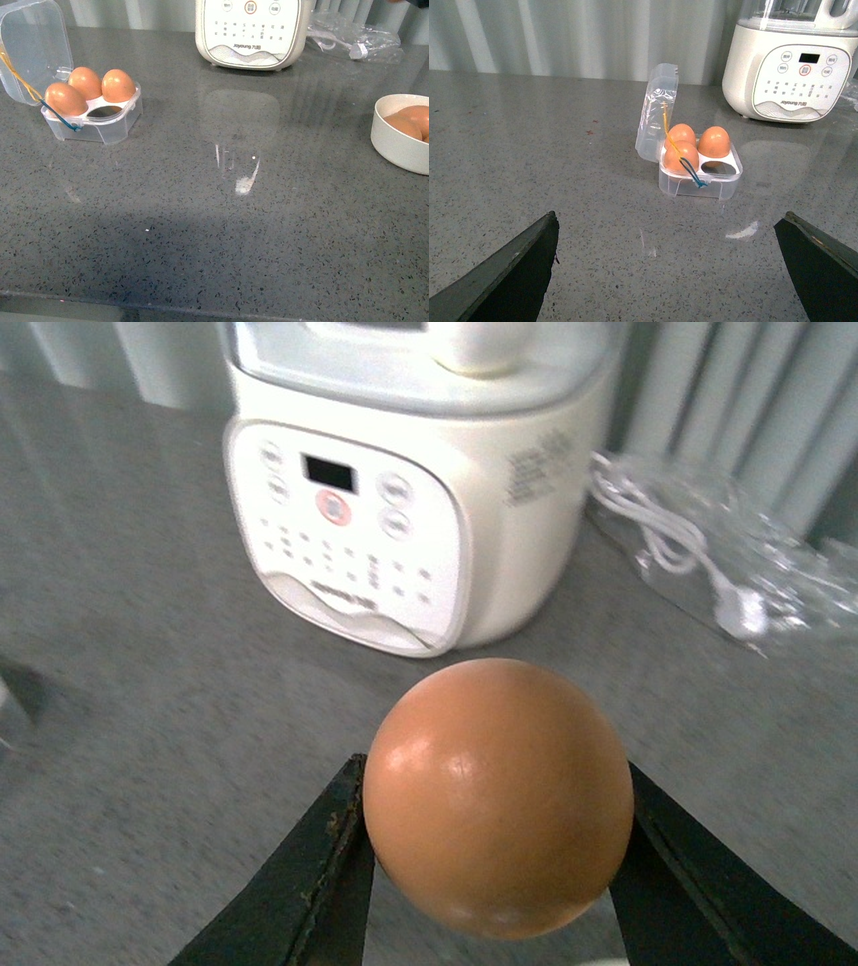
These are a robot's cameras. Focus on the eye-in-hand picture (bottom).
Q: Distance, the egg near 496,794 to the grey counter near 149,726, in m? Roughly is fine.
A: Around 0.30 meters.
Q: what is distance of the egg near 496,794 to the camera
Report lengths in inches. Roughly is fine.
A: I'd estimate 3 inches.
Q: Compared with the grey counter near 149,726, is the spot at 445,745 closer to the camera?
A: yes
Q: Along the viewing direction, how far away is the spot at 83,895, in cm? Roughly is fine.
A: Estimated at 25 centimeters.
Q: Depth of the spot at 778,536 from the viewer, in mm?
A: I'd say 385 millimeters.
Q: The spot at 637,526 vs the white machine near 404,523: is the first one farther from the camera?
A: yes
